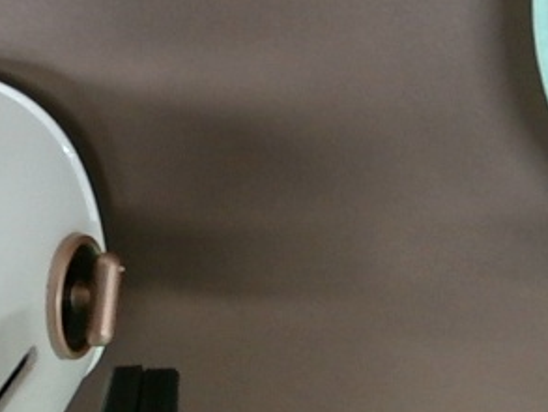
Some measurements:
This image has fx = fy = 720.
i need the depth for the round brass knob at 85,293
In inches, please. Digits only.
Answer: 8.8
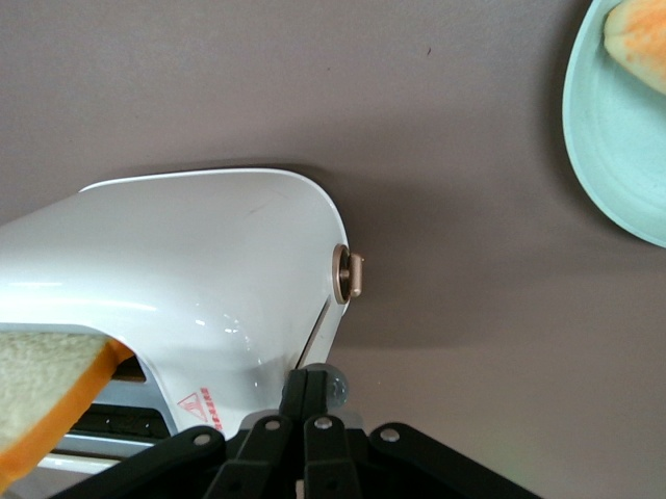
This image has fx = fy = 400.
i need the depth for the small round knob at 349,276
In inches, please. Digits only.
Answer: 10.3
